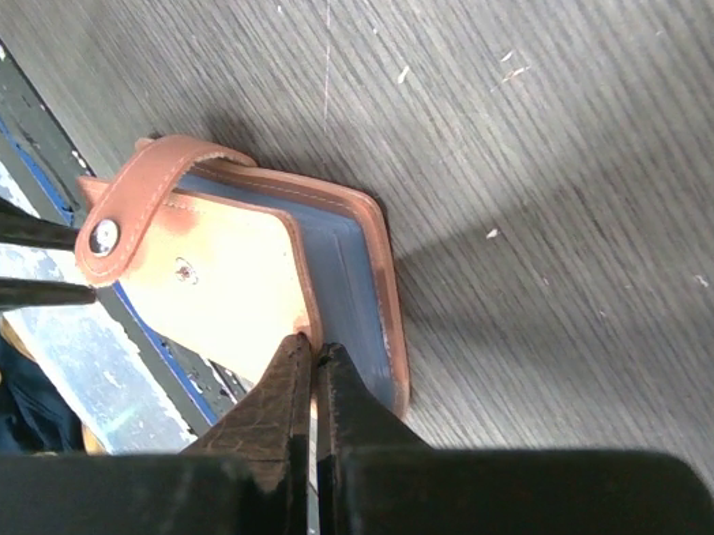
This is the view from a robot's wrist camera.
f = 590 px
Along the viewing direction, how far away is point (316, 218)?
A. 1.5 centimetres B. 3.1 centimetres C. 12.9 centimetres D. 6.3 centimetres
C. 12.9 centimetres
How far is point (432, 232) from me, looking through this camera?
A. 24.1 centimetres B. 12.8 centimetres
B. 12.8 centimetres
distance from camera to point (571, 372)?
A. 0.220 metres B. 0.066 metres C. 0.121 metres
C. 0.121 metres
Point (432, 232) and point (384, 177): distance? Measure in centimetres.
1.6 centimetres
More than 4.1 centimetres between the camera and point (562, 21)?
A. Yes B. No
A. Yes
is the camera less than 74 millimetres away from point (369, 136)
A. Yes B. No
B. No
